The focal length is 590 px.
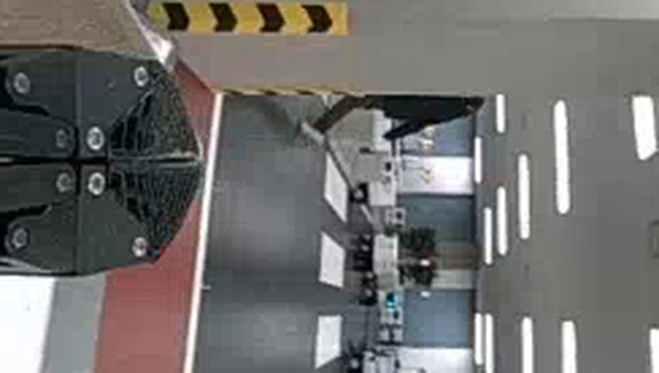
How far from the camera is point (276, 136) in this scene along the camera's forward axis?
15.296 feet

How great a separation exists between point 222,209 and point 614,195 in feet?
10.361

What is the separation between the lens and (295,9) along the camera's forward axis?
227.4cm

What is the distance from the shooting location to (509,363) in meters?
9.347

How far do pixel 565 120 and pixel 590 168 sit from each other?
1072 mm

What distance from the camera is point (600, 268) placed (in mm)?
4996

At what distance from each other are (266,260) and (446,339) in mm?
9441

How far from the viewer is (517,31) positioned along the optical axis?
219.5 cm

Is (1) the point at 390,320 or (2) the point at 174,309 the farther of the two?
(1) the point at 390,320

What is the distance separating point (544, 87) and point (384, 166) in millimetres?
6519

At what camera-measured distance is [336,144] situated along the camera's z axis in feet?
23.625

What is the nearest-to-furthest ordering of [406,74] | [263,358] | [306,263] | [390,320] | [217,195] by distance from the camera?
[406,74]
[217,195]
[263,358]
[306,263]
[390,320]

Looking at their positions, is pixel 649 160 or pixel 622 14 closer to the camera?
pixel 622 14

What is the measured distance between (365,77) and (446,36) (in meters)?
0.549

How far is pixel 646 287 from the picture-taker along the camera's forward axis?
3903mm

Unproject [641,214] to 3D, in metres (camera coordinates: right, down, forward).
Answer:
(2.260, 0.209, 4.025)

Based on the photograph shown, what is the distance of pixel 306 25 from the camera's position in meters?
2.295

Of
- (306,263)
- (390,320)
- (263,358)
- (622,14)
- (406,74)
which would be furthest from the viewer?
(390,320)

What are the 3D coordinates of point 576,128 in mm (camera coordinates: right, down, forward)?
(2556, -598, 5786)

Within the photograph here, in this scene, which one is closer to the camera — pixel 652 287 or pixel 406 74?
pixel 406 74

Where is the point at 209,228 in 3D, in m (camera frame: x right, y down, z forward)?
(-0.646, 0.225, 3.335)

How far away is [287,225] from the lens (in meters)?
5.111

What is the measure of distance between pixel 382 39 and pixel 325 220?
15.450 feet
